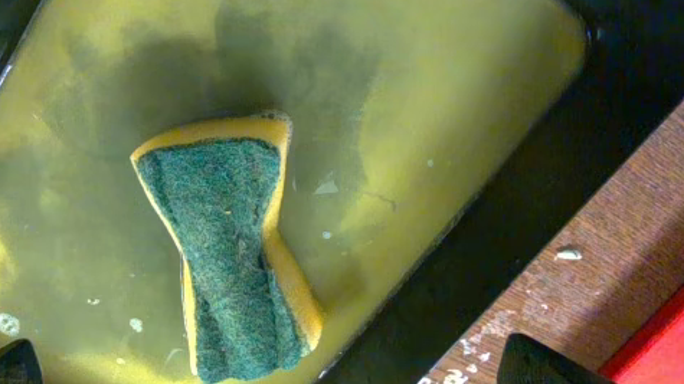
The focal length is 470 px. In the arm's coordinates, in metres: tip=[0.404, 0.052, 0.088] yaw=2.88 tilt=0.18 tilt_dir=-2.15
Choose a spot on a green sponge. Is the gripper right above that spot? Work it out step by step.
Green sponge: at (209, 167)
Spot straight below the gripper: (259, 242)
Offset right in the picture ≈ -0.015 m
Offset up in the picture ≈ 0.027 m
Picture right, in the arm's axes = (cos(yaw), sin(yaw)) = (cos(2.88), sin(2.88)) = (-0.966, 0.259)
Picture up, in the arm's axes = (-sin(yaw), cos(yaw)) = (-0.259, -0.966)
Move = offset right × picture right + offset up × picture up = -0.015 × (-0.966, 0.259) + 0.027 × (-0.259, -0.966) = (0.007, -0.030) m
New position = tip + move = (0.404, 0.052) + (0.007, -0.030) = (0.411, 0.022) m
Distance to move = √(0.007² + (-0.030)²) = 0.031 m
Lined up (within 0.02 m)? 0.031 ≥ 0.02, so no
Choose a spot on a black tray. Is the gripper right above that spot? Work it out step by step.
Black tray: at (638, 0)
Spot straight below the gripper: (259, 242)
Offset right in the picture ≈ 0.118 m
Offset up in the picture ≈ 0.078 m
Picture right, in the arm's axes = (cos(yaw), sin(yaw)) = (cos(2.88), sin(2.88)) = (-0.966, 0.259)
Picture up, in the arm's axes = (-sin(yaw), cos(yaw)) = (-0.259, -0.966)
Move = offset right × picture right + offset up × picture up = 0.118 × (-0.966, 0.259) + 0.078 × (-0.259, -0.966) = (-0.134, -0.045) m
New position = tip + move = (0.404, 0.052) + (-0.134, -0.045) = (0.270, 0.007) m
Distance to move = √((-0.134)² + (-0.045)²) = 0.141 m
Lined up (within 0.02 m)? 0.141 ≥ 0.02, so no
